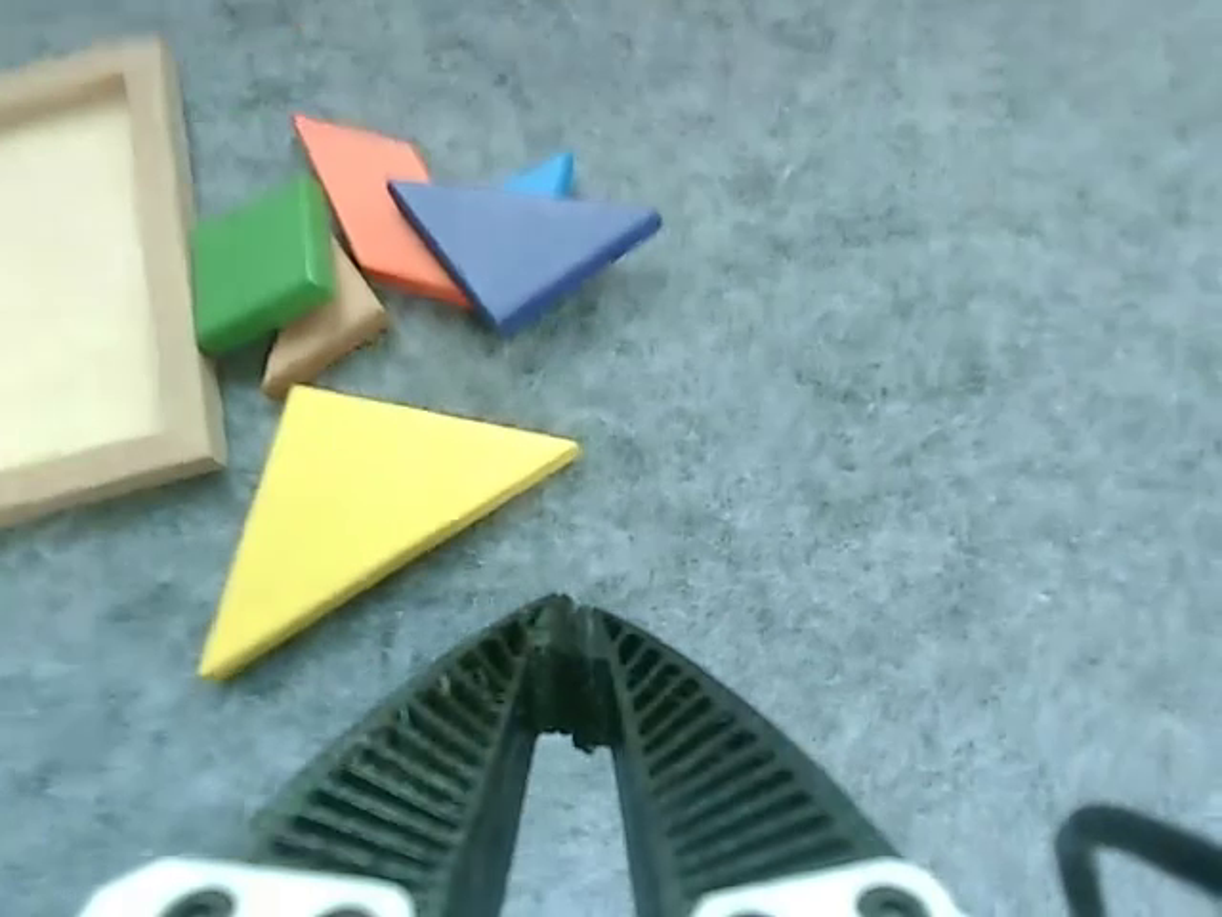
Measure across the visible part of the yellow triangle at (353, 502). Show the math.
Actual span ≈ 4.8 cm
Edges: (287, 397), (395, 570)
Apparent span = √((395 − 287)² + (570 − 397)²) = 204 px
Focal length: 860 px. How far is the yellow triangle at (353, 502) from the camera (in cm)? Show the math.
Distance = focal length × actual span / apparent span = 860 × 4.8 / 204 = 20.2 cm
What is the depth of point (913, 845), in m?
0.181
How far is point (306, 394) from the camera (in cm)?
20.0
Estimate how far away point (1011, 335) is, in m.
0.213
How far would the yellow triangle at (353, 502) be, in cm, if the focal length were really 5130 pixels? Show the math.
Distance = focal length × actual span / apparent span = 5130 × 4.8 / 204 = 120.7 cm
